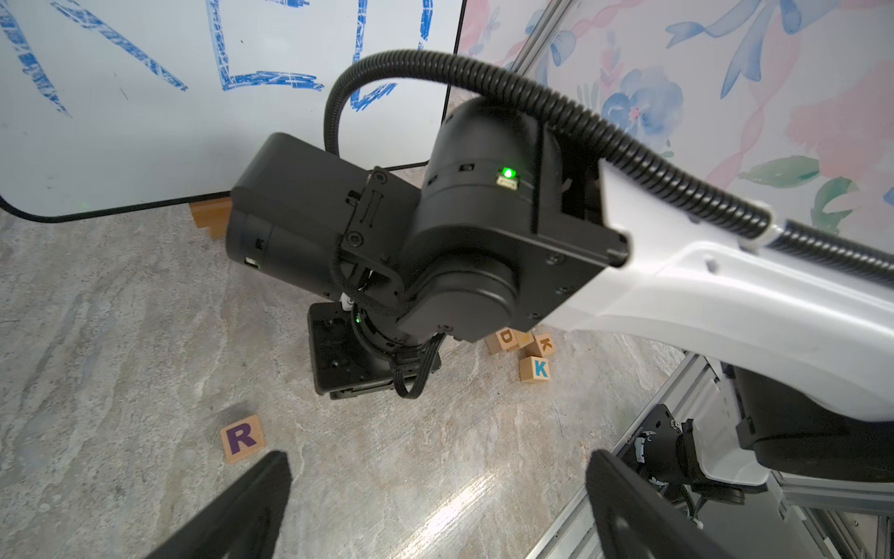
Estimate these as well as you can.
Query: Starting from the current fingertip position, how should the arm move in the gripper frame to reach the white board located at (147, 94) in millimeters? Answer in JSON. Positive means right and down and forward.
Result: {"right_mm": -229, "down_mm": -103, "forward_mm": 219}
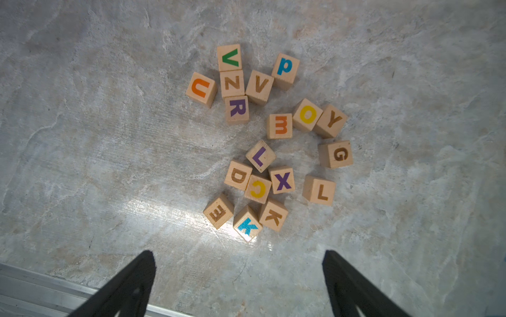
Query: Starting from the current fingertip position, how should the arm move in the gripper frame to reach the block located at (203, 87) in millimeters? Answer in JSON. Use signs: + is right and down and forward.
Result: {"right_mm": -52, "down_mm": -62, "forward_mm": 177}
